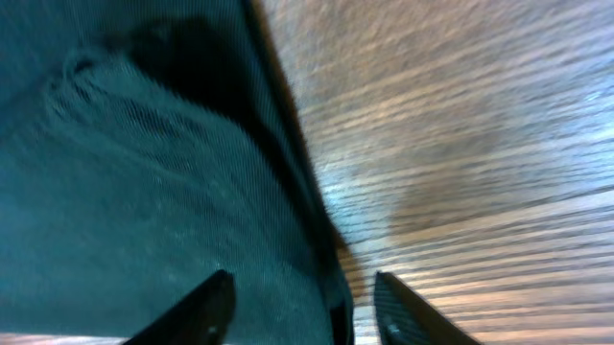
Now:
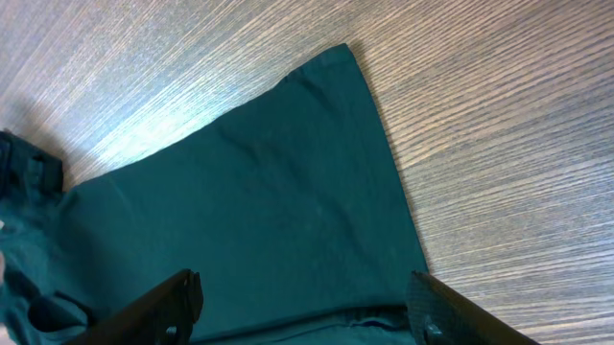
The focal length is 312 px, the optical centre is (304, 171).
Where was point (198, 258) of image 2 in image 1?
out of view
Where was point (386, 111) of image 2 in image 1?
out of view
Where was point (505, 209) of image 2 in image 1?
out of view
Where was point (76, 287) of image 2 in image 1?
out of view
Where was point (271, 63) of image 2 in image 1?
out of view
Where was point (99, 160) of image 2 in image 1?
out of view
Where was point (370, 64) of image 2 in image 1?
out of view
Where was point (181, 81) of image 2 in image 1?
out of view
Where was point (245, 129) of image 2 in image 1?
out of view
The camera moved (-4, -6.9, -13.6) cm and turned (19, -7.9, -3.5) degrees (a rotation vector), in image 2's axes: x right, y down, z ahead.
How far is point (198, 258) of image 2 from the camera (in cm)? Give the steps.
In image 1: out of view, so can't triangulate
Estimated depth ~ 29.1 cm
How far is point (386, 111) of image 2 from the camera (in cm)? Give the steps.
In image 1: out of view, so can't triangulate
Estimated depth ~ 20.2 cm
